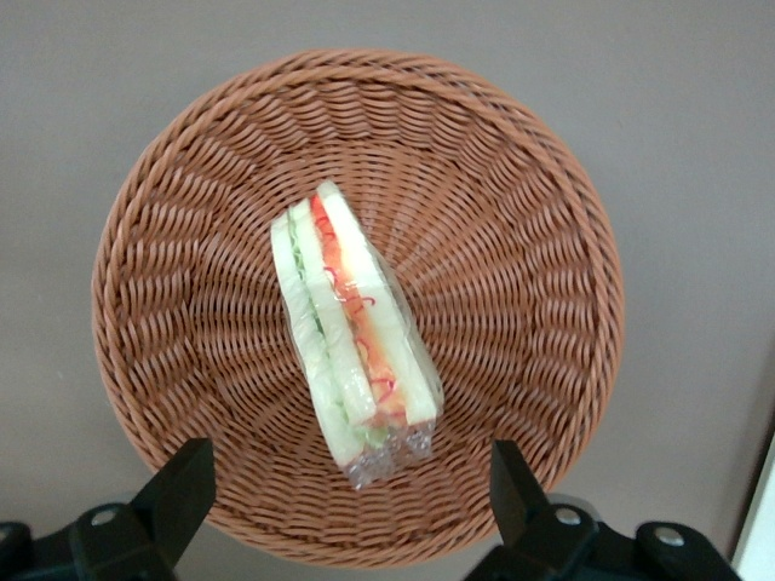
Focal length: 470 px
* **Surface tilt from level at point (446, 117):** 66°
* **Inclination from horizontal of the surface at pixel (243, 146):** 61°
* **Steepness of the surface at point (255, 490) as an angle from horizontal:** 56°
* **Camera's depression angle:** 82°
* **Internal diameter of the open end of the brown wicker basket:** 27.2 centimeters
